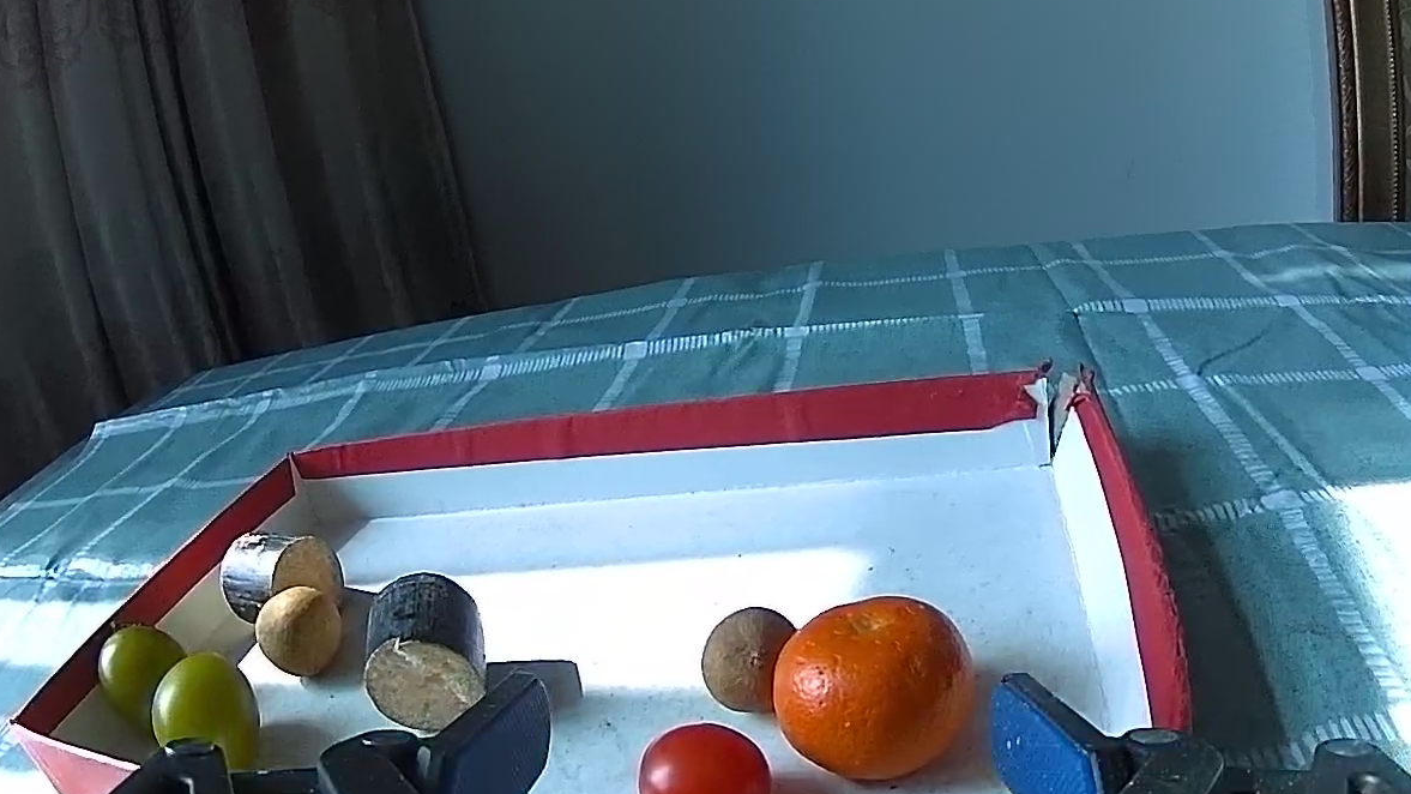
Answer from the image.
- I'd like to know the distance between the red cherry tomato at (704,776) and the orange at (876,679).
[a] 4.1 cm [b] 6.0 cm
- a
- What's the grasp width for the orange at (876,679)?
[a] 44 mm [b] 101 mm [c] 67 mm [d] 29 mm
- a
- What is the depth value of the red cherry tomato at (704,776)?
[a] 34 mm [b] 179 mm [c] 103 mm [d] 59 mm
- b
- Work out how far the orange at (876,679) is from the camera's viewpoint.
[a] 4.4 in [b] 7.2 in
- b
